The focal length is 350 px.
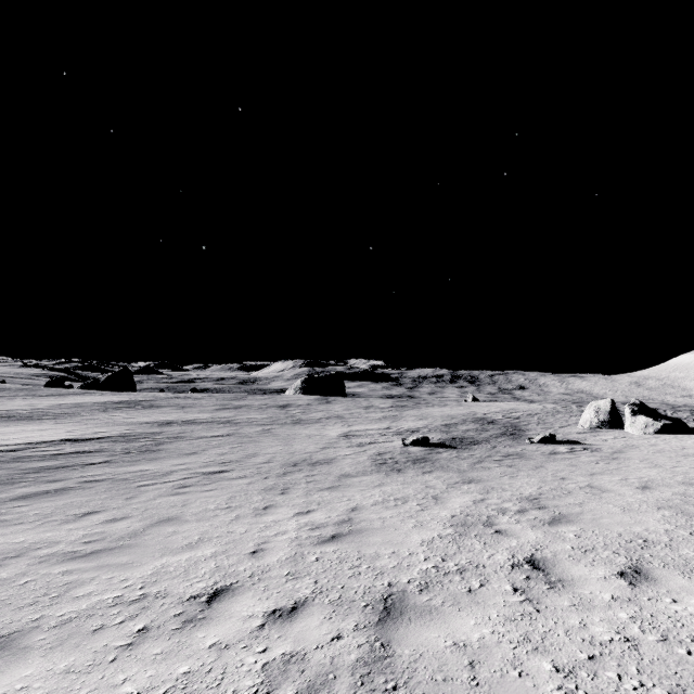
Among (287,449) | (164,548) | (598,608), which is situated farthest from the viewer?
(287,449)

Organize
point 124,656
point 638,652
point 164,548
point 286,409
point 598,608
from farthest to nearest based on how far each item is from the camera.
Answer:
point 286,409
point 164,548
point 598,608
point 124,656
point 638,652

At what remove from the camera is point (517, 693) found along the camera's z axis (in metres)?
2.53

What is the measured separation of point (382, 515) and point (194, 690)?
498 centimetres

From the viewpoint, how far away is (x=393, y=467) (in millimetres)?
13148

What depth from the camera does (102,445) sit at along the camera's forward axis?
18469mm

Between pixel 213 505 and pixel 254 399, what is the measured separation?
166 feet

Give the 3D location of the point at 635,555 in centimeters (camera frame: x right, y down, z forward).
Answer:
(389, 281, 467)

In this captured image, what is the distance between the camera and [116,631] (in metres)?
3.68

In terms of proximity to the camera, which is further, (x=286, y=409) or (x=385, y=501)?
(x=286, y=409)

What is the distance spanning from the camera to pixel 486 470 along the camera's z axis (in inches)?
486

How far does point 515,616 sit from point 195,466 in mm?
12807

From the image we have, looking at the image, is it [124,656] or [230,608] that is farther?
[230,608]

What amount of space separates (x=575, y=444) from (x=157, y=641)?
20.5 metres

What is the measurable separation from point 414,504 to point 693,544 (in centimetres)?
465

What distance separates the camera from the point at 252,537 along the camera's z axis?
21.1 ft

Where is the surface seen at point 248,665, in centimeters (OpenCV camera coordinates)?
(-87, 281, 306)

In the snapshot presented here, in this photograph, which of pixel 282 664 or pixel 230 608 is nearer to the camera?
pixel 282 664

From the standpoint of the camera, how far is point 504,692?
8.36ft

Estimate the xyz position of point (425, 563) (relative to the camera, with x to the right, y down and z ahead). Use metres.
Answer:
(1.10, 3.03, 4.86)

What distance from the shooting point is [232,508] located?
8367 mm

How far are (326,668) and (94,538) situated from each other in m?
5.92

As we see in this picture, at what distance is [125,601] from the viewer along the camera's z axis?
4.30 m
